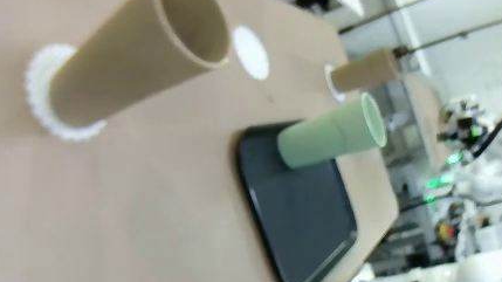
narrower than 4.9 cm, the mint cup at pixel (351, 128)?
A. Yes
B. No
B
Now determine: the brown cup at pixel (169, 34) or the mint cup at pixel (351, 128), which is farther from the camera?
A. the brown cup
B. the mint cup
B
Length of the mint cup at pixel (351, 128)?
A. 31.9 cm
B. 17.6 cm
B
